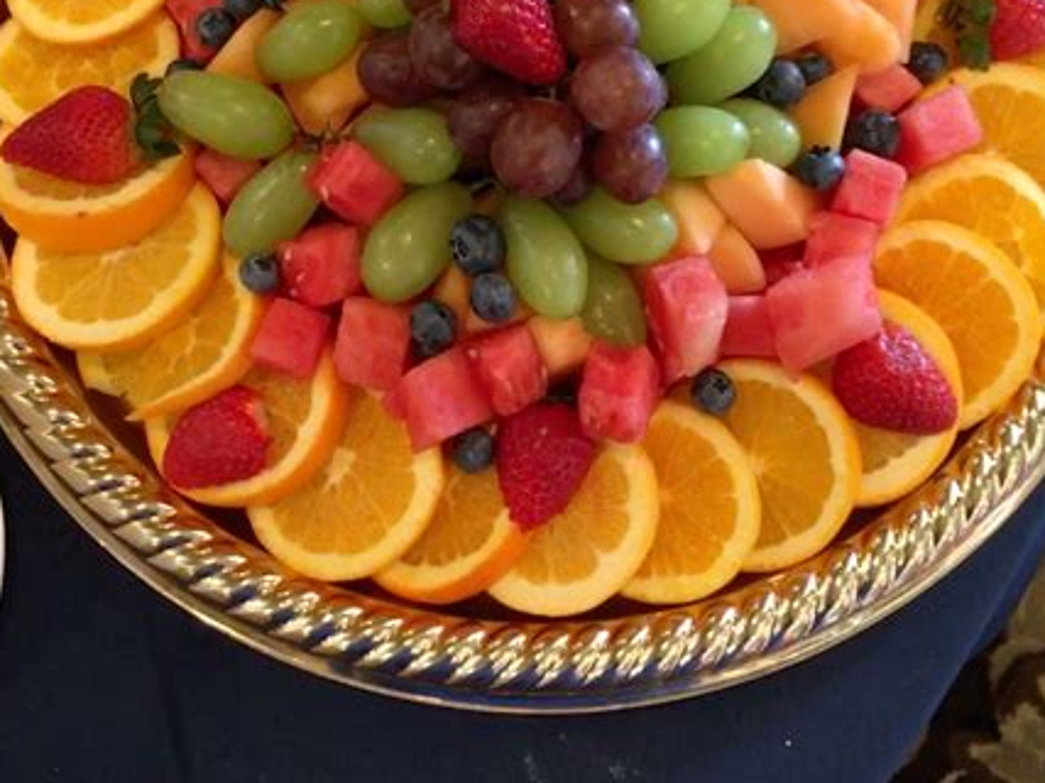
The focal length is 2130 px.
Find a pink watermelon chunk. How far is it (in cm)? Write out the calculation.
Position in the image: (823, 311)
Endpoints: (777, 348), (870, 272)
Span in pixels = sqrt((870 - 777)^2 + (348 - 272)^2) = 120 px
Physical span: about 3.8 cm
Distance from the camera = focal length * physical span / span in pixels = 2130 * 3.8 / 120 = 67.5 cm
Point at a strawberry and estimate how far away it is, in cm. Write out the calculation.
Position in the image: (894, 385)
Endpoints: (838, 356), (955, 419)
Span in pixels = sqrt((955 - 838)^2 + (419 - 356)^2) = 133 px
Physical span: about 4.2 cm
Distance from the camera = focal length * physical span / span in pixels = 2130 * 4.2 / 133 = 67.3 cm
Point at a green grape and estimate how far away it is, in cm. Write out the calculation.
Position in the image: (228, 113)
Endpoints: (160, 89), (292, 135)
Span in pixels = sqrt((292 - 160)^2 + (135 - 89)^2) = 140 px
Physical span: about 4.6 cm
Distance from the camera = focal length * physical span / span in pixels = 2130 * 4.6 / 140 = 70.0 cm
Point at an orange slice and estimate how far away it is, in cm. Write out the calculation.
Position in the image: (794, 461)
Endpoints: (777, 363), (808, 556)
Span in pixels = sqrt((808 - 777)^2 + (556 - 363)^2) = 195 px
Physical span: about 6.3 cm
Distance from the camera = focal length * physical span / span in pixels = 2130 * 6.3 / 195 = 68.8 cm
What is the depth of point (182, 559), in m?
0.680
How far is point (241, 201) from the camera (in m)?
0.702
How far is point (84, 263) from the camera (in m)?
0.723
